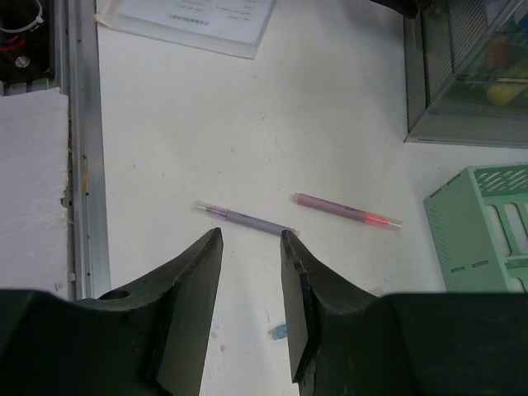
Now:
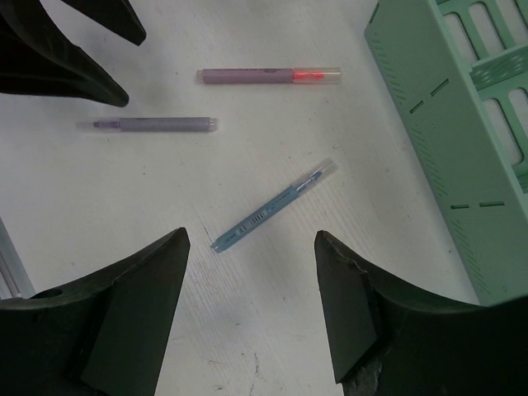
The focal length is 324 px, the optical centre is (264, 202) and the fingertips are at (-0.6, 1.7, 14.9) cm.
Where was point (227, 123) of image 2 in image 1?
[306, 237]
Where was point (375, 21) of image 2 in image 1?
[435, 197]
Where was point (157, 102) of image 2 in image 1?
[258, 206]
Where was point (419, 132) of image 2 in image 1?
[456, 289]
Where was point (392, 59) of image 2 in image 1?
[443, 227]
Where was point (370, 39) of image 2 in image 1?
[428, 207]
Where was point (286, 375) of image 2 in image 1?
out of view
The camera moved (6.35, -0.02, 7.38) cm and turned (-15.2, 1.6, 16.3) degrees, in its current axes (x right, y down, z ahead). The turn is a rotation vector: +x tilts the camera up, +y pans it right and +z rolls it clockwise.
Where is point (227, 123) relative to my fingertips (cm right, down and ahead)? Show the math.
Match in image 1: (306, 237)
Lens distortion: small
With the camera's turn undone = (306, 237) rotated by (15.2, -1.6, -16.3) degrees = (293, 140)
Parallax in x = 293 - 227 = 66 px
Pixels from centre = 293 - 264 = 29 px
Depth = (focal length * move right - pixels from centre * move ahead) / parallax = (324 * 6.35 - 29 * 7.38) / 66 = (2057.4 - 214.02) / 66 = 1843.38 / 66 = 27.9 cm
Right of the camera = (x - centre x) * depth / focal length = (227 - 264) * 27.9 / 324 = -3.2 cm
Down from the camera = (y - centre y) * depth / focal length = (123 - 202) * 27.9 / 324 = -6.8 cm
Offset = (right, down, depth) - fingertips = (-3.2, -6.8, 27.9) - (-0.6, 1.7, 14.9) = (-2.6, -8.5, 13.0) cm
Would the fingertips close on that exact spot? no
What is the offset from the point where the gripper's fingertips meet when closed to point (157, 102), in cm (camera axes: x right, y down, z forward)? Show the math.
Match in image 1: (258, 206)
Lens distortion: small
With the camera's turn undone = (258, 206) rotated by (15.2, -1.6, -16.3) degrees = (238, 122)
Parallax in x = 238 - 157 = 81 px
Pixels from centre = 238 - 264 = -26 px
Depth = (focal length * move right - pixels from centre * move ahead) / parallax = (324 * 6.35 - (-26) * 7.38) / 81 = (2057.4 - (-191.88)) / 81 = 2249.28 / 81 = 27.8 cm
Right of the camera ≈ -9.3 cm
Down from the camera ≈ -8.7 cm
Offset = (right, down, depth) - fingertips = (-9.3, -8.7, 27.8) - (-0.6, 1.7, 14.9) = (-8.7, -10.4, 12.9) cm
Would the fingertips close on that exact spot? no
